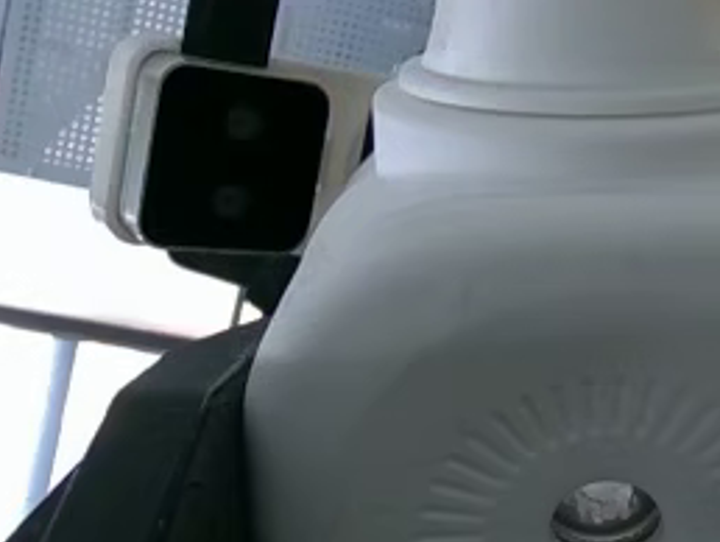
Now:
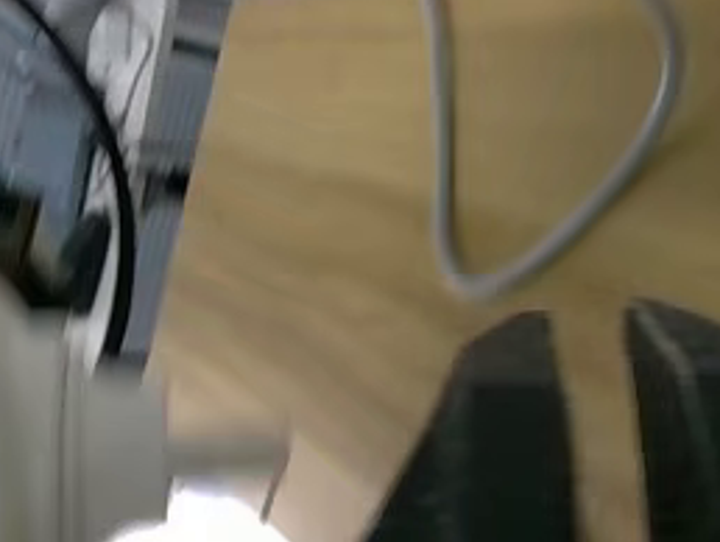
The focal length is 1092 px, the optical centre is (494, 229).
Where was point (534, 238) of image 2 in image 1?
out of view
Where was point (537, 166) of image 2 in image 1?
out of view
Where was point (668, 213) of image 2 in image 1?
out of view
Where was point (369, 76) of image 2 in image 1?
out of view
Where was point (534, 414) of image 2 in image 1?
on the gripper
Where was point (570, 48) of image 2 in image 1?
out of view
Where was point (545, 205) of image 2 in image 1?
out of view
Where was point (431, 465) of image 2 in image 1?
on the gripper
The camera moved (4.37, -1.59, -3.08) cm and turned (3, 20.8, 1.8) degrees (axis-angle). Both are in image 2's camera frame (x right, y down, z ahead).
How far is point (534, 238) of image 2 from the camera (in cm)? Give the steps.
In image 1: out of view, so can't triangulate
Depth by eye ≈ 42.5 cm
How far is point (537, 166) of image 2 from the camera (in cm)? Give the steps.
In image 1: out of view, so can't triangulate
Depth by eye ≈ 43.0 cm
